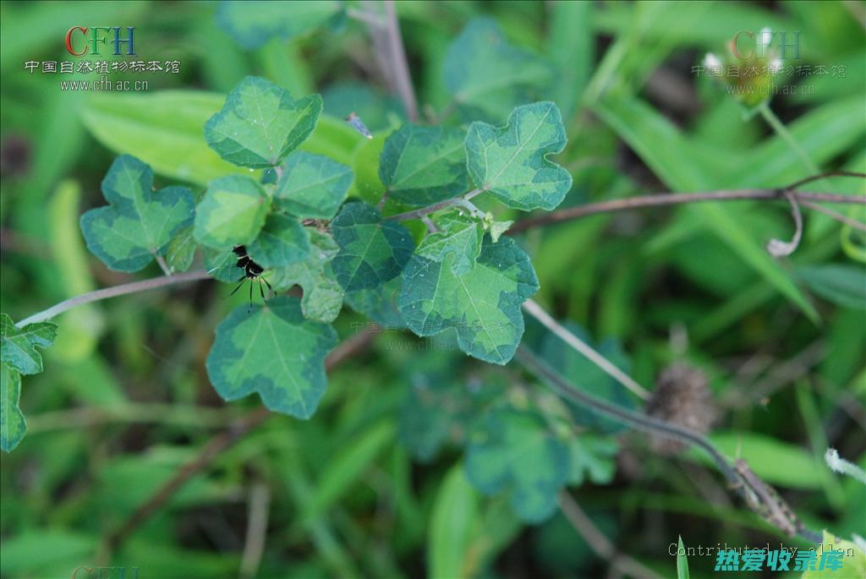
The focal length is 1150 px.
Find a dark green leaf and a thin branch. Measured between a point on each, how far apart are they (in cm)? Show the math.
Dark green leaf: at (472, 299), depth ≈ 23.0 cm
Thin branch: at (644, 424), depth ≈ 27.9 cm
Offset in the image plane ≈ 5.3 cm
Depth offset = 27.9 − 23.0 = 4.9 cm
Distance = √(offset in the image plane² + depth offset²) = √(5.3² + 4.9²) = 7.2 cm
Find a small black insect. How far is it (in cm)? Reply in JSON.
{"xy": [249, 273], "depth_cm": 23.4}
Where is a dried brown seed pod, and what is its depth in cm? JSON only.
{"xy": [681, 404], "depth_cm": 31.3}
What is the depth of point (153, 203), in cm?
25.2
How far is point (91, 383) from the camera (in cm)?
39.2
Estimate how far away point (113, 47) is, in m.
0.404
